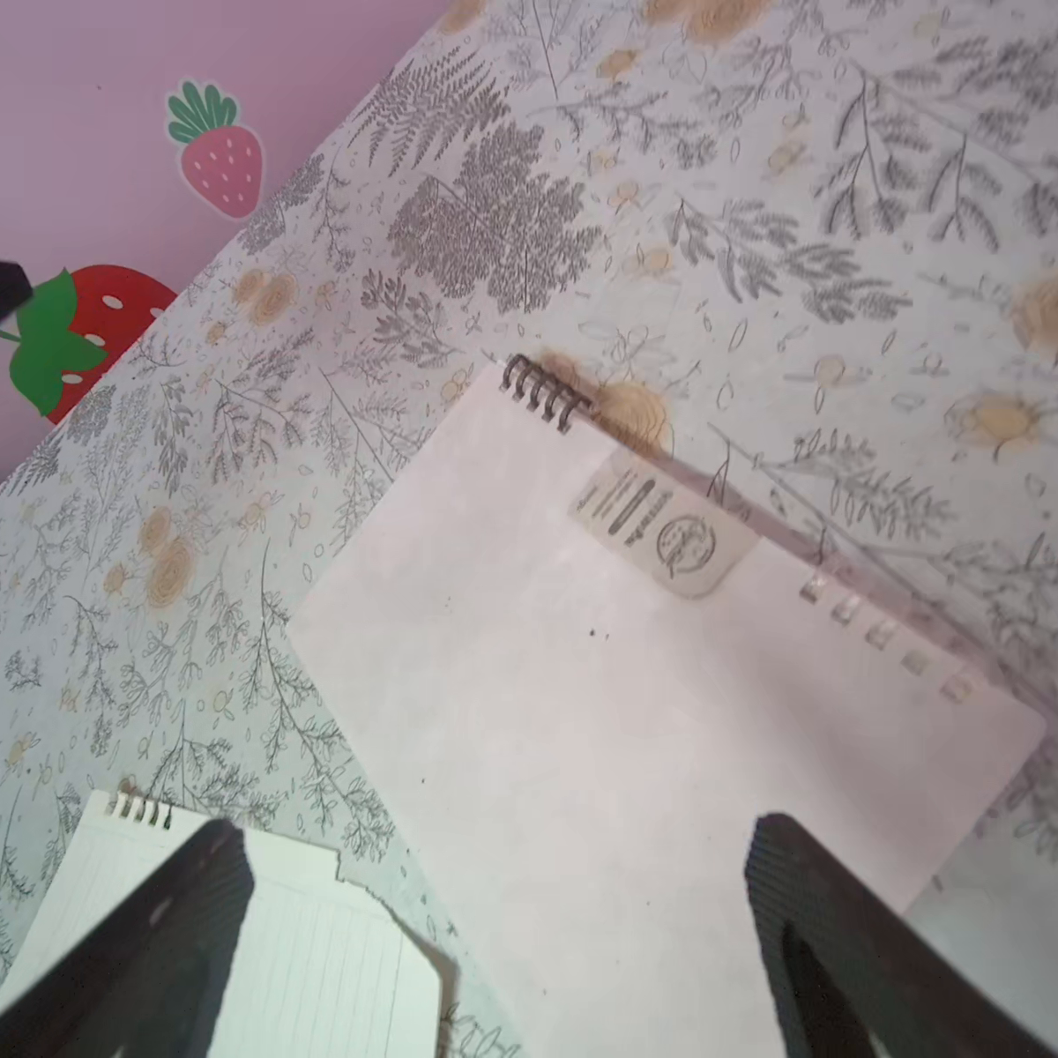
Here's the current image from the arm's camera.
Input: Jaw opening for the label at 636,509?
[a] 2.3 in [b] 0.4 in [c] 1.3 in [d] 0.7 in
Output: [c]
